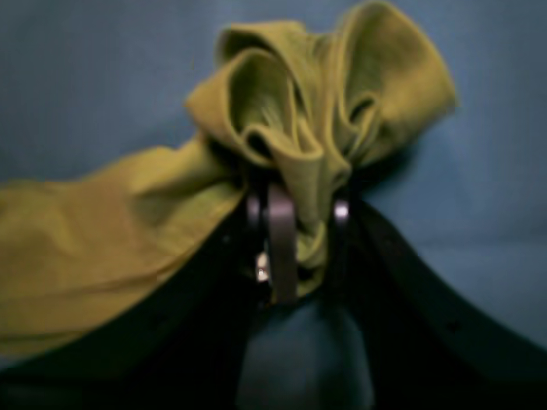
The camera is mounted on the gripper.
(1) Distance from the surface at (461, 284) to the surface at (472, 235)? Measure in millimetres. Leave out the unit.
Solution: 20
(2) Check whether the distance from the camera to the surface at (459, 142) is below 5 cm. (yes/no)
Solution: no
